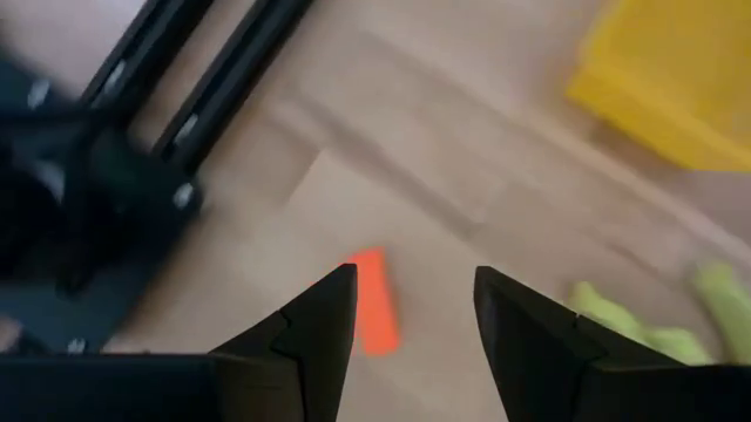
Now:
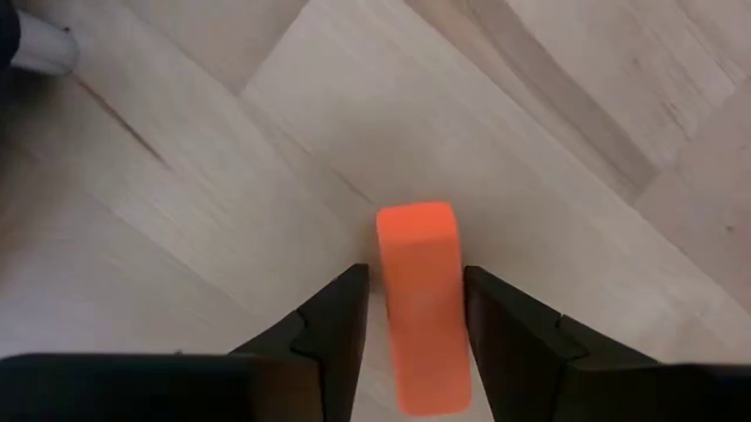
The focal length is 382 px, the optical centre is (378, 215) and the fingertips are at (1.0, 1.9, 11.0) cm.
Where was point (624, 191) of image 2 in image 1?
[462, 236]
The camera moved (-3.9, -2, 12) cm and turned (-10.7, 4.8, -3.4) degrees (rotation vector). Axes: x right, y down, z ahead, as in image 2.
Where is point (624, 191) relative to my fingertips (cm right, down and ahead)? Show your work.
In image 1: (462, 236)
Lens distortion: small
Corrected for the turn = (462, 236) rotated by (10.7, -4.8, 3.4) degrees = (430, 169)
Parallax in x = 430 − 624 = -194 px
Pixels from centre = 430 − 378 = 52 px
Depth = (focal length × move right − pixels from centre × move ahead) / parallax = (382 × (-3.9) − 52 × 12) / (-194) = (-1489.8 − 624) / (-194) = -2113.8 / (-194) = 10.9 cm
Right of the camera = (x − centre x) × depth / focal length = (624 − 378) × 10.9 / 382 = 7.0 cm
Down from the camera = (y − centre y) × depth / focal length = (191 − 215) × 10.9 / 382 = -0.7 cm
From the fingertips = (right, down, depth) − fingertips = (7.0, -0.7, 10.9) − (1.0, 1.9, 11.0) = (6.0, -2.6, -0.1) cm
If I closed now, would that point be between the fingertips? no
